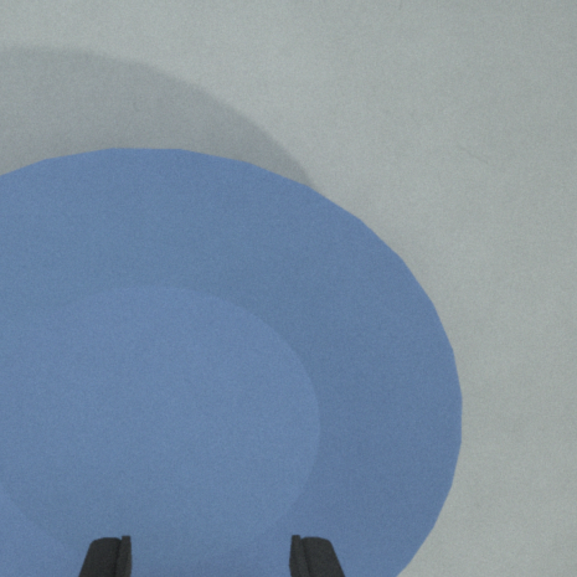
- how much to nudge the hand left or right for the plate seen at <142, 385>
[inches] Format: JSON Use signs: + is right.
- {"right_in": -1.0}
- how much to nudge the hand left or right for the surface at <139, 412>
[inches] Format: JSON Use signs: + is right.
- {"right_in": -1.0}
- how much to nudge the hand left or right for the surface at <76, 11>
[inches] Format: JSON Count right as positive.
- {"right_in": -1.5}
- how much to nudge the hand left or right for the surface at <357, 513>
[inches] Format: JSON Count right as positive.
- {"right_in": 2.5}
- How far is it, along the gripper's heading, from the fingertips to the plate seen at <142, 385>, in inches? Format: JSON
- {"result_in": 3.5}
